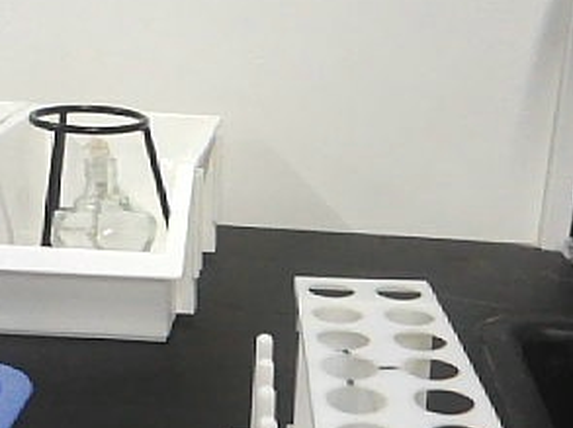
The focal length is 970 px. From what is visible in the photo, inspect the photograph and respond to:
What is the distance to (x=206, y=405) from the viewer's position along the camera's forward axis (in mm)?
551

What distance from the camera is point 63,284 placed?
24.25 inches

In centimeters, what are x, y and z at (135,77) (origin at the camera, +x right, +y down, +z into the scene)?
(-13.0, -11.8, 86.0)

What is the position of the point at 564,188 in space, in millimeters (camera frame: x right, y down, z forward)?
(246, -22, 851)

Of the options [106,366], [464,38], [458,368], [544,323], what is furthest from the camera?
[464,38]

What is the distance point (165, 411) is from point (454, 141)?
421 mm

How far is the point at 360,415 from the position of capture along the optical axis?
0.350 metres

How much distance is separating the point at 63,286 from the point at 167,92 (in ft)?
0.953

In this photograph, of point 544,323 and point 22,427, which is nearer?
point 22,427

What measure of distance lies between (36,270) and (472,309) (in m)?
0.314

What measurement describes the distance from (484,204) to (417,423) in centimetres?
55.0

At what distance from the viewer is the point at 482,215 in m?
0.876

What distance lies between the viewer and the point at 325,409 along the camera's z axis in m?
0.354

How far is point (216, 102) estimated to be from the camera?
2.830ft

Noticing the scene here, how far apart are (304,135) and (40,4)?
0.813 feet

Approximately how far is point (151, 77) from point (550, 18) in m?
0.346

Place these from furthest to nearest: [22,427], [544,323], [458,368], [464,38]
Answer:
[464,38], [544,323], [22,427], [458,368]

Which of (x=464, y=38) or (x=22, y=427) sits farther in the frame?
(x=464, y=38)

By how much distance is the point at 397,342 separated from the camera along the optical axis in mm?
419

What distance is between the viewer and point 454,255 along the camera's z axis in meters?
0.832

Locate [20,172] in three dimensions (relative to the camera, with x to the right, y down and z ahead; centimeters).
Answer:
(-19.9, -3.0, 74.7)

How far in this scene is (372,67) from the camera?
846 mm

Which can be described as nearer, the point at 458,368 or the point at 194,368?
the point at 458,368
